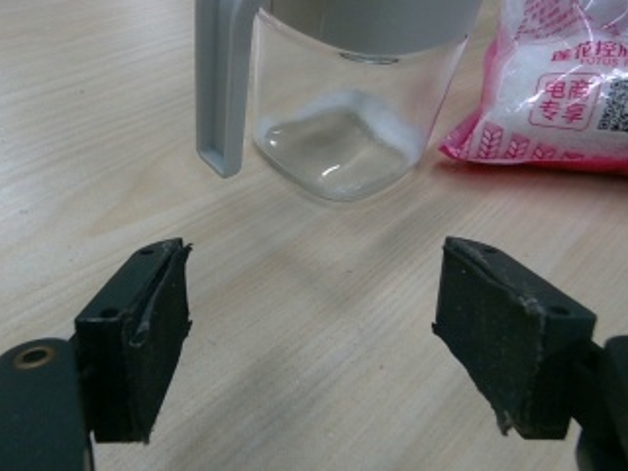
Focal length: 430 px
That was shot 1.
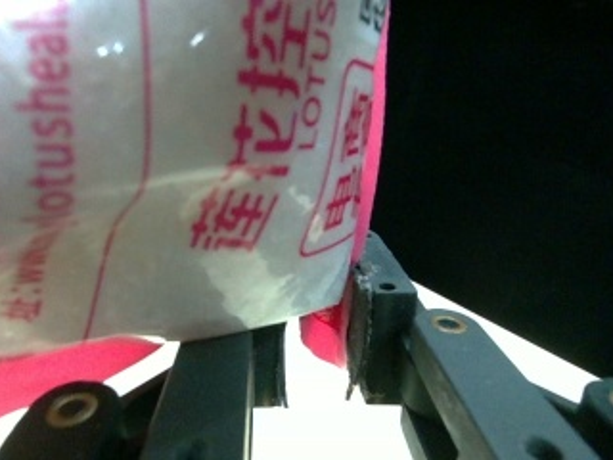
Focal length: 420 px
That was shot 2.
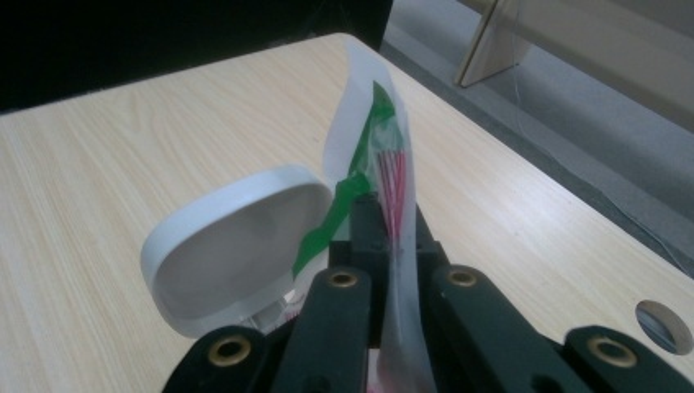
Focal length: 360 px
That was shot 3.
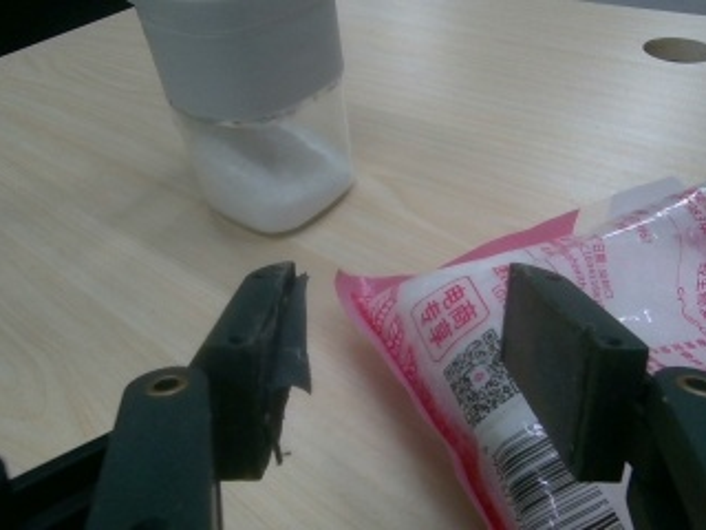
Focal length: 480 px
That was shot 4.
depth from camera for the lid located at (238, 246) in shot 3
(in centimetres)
Roughly 13.0 centimeters
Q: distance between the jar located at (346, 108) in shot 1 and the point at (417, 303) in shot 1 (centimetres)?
Roughly 7.6 centimeters
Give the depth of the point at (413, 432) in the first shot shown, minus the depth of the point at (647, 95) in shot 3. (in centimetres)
-118.0 centimeters
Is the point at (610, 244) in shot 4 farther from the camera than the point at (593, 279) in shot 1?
No
